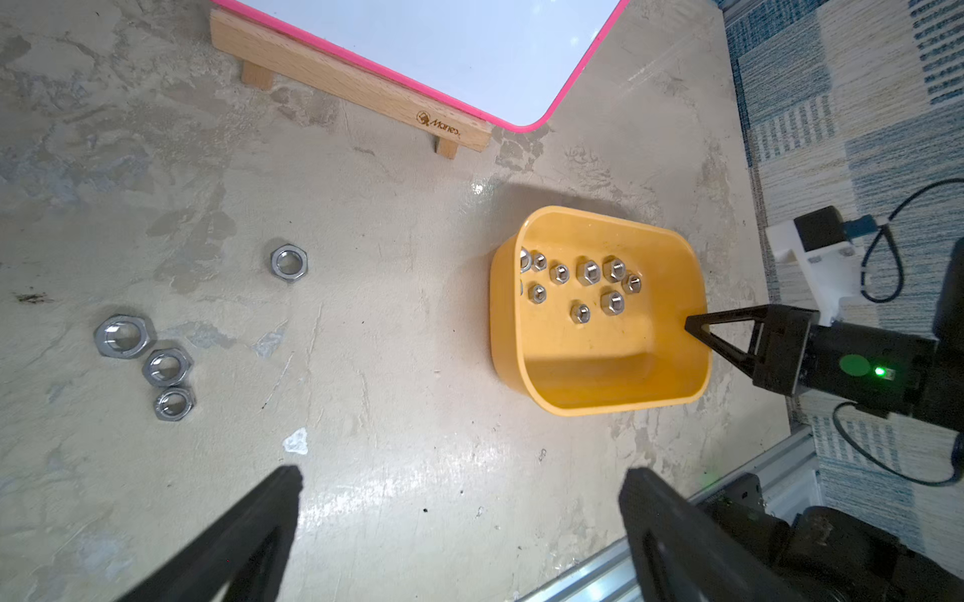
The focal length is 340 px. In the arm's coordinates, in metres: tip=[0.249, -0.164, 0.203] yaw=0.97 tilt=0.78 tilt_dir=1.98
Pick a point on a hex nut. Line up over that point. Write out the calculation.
Hex nut: pixel (286, 252)
Spot straight below the gripper: (353, 400)
Error right in the picture: about -0.053 m
Error up in the picture: about 0.101 m
Picture right, in the arm's axes = (cos(yaw), sin(yaw)) = (cos(0.97), sin(0.97)) = (0.565, 0.825)
Picture up, in the arm's axes = (-sin(yaw), cos(yaw)) = (-0.825, 0.565)
Move = error right * picture right + error up * picture up = -0.053 * (0.565, 0.825) + 0.101 * (-0.825, 0.565) = (-0.113, 0.013) m
Target = tip + move = (0.249, -0.164) + (-0.113, 0.013) = (0.136, -0.151) m
Length of the move = sqrt((-0.113)^2 + 0.013^2) = 0.114 m
Lined up to begin with (within 0.02 m)? 0.114 >= 0.02, so no
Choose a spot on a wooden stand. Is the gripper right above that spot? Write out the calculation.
Wooden stand: pixel (269, 53)
Spot straight below the gripper: (353, 400)
Error right in the picture: about -0.071 m
Error up in the picture: about 0.205 m
Picture right, in the arm's axes = (cos(yaw), sin(yaw)) = (cos(0.97), sin(0.97)) = (0.565, 0.825)
Picture up, in the arm's axes = (-sin(yaw), cos(yaw)) = (-0.825, 0.565)
Move = error right * picture right + error up * picture up = -0.071 * (0.565, 0.825) + 0.205 * (-0.825, 0.565) = (-0.209, 0.057) m
Target = tip + move = (0.249, -0.164) + (-0.209, 0.057) = (0.040, -0.107) m
Length of the move = sqrt((-0.209)^2 + 0.057^2) = 0.217 m
Lined up (within 0.02 m)? 0.217 >= 0.02, so no
